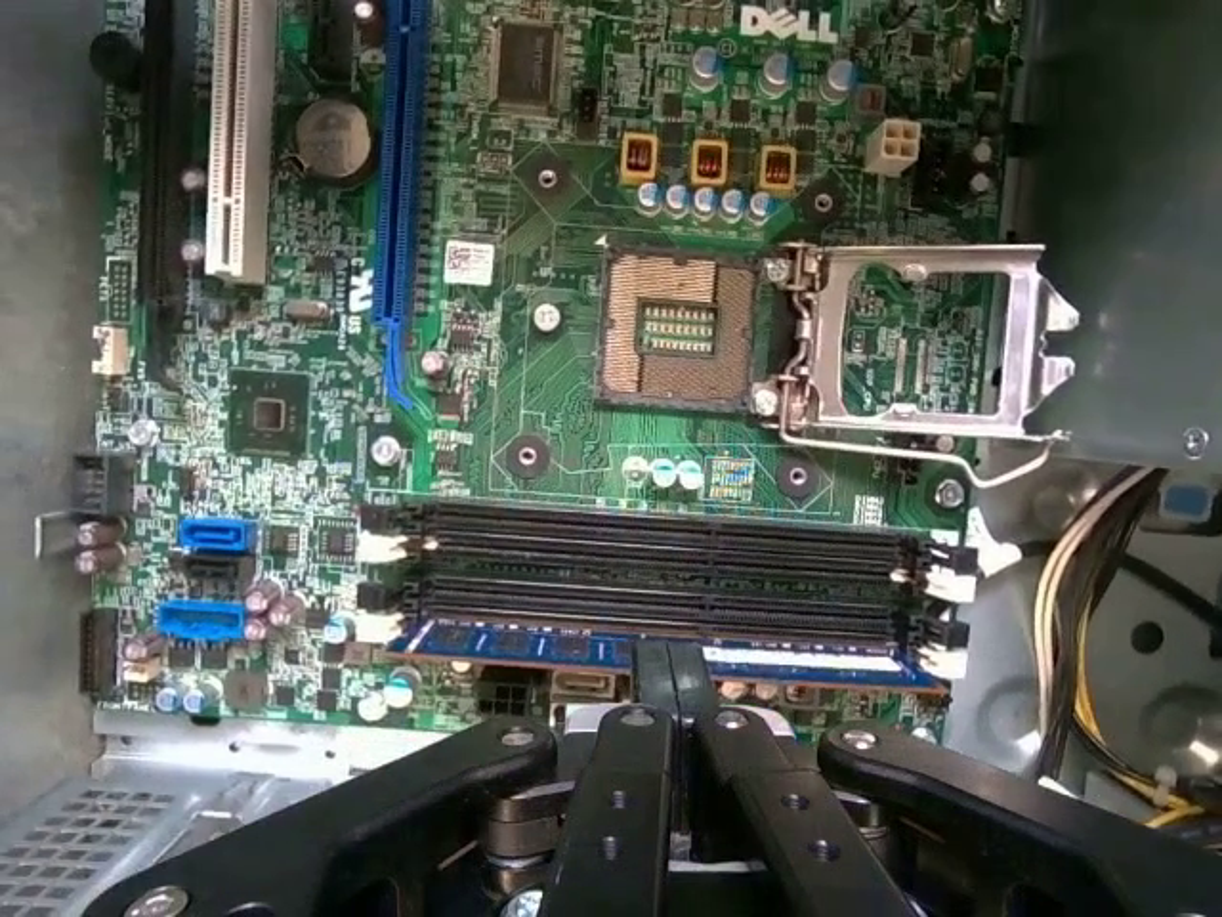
I need the 3D location of the empty processor socket in the camera's coordinate frame (x right, y down, z forward). What is it in metres? -> 0.013, -0.038, 0.205
Camera-frame coordinates of the ram (x right, y down, z forward), in metres? -> -0.019, 0.046, 0.189
